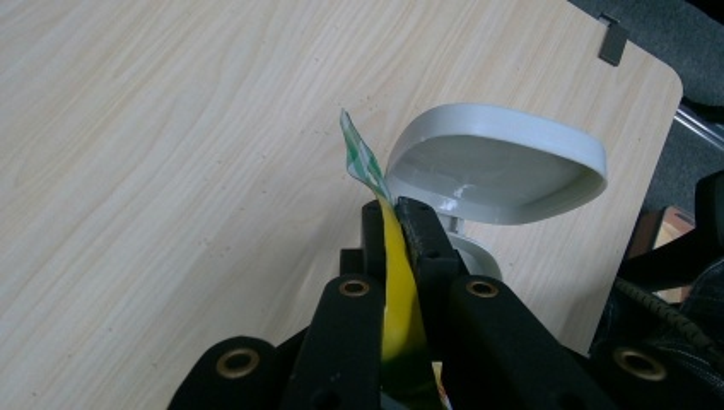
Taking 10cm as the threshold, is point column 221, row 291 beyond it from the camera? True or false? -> True.
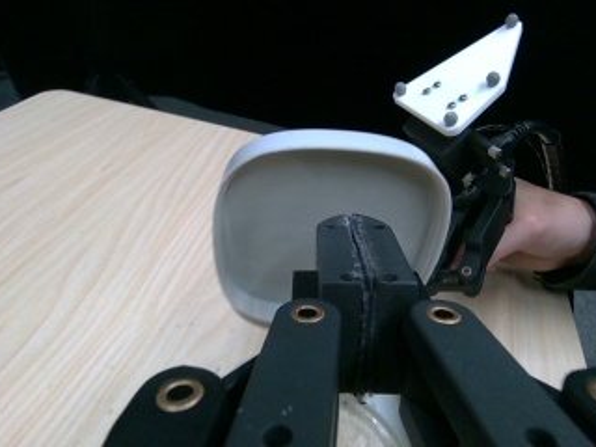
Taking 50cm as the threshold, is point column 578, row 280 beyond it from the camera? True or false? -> False.
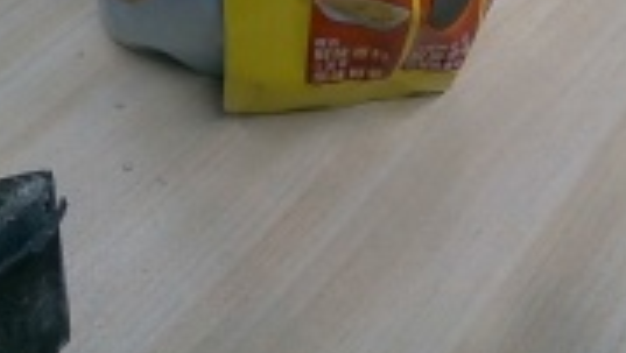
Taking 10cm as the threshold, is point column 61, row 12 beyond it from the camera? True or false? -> True.
